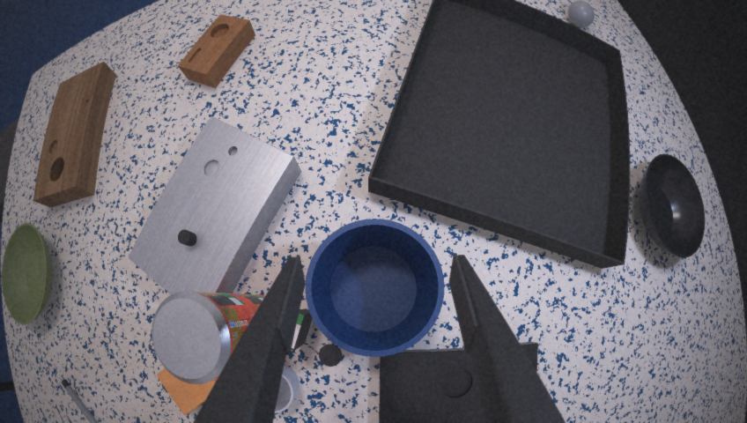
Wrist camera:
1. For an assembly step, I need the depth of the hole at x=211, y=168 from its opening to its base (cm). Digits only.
0.4
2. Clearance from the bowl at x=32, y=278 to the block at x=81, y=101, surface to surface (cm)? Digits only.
2.9
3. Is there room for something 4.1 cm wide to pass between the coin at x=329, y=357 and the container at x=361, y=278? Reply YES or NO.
NO
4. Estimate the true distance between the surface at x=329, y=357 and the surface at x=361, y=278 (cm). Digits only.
7.7
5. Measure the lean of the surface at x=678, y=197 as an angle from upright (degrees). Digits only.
44
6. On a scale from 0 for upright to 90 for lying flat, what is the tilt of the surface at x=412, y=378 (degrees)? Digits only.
90
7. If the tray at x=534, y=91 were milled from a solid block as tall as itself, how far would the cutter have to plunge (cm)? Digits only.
3.6
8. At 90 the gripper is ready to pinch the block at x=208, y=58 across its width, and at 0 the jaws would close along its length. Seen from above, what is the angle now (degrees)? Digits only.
66
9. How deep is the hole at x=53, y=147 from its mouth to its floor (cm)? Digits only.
0.6
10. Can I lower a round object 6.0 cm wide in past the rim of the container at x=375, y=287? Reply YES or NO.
YES
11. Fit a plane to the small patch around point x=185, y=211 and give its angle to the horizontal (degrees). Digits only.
0
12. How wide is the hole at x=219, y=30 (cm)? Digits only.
2.5
